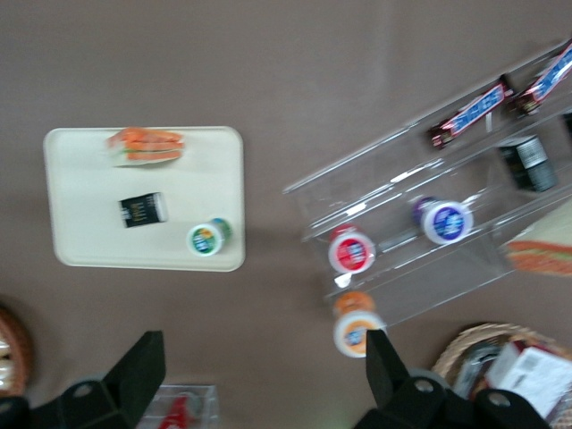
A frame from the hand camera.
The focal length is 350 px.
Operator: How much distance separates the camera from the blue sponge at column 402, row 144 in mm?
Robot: I can't tell, because I don't see any blue sponge.
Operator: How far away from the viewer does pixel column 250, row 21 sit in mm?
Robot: 586 millimetres
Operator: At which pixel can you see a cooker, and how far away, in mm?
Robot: I can't find the cooker in this picture.
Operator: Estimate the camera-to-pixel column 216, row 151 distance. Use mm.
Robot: 625 millimetres
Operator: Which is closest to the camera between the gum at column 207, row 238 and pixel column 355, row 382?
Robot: the gum at column 207, row 238
